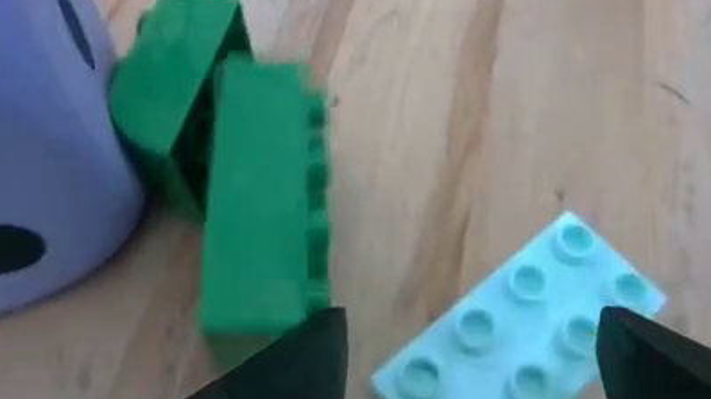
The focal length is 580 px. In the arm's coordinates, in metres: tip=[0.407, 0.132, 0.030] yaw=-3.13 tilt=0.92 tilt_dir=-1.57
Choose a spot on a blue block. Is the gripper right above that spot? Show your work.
Blue block: at (475, 387)
Where the gripper would land: (463, 367)
Error right in the image ≈ 0.003 m
Error up in the image ≈ -0.004 m
Image right, in the arm's axes = (cos(yaw), sin(yaw)) = (cos(-3.13), sin(-3.13)) = (-1.000, -0.012)
Image up, in the arm's axes = (-sin(yaw), cos(yaw)) = (0.012, -1.000)
Move = error right × image right + error up × image up = 0.003 × (-1.000, -0.012) + (-0.004) × (0.012, -1.000) = (-0.003, 0.004) m
Goal = tip + move = (0.407, 0.132) + (-0.003, 0.004) = (0.404, 0.136) m
Distance to move = √((-0.003)² + 0.004²) = 0.005 m
Lined up (within 0.02 m)? 0.005 < 0.02, so yes
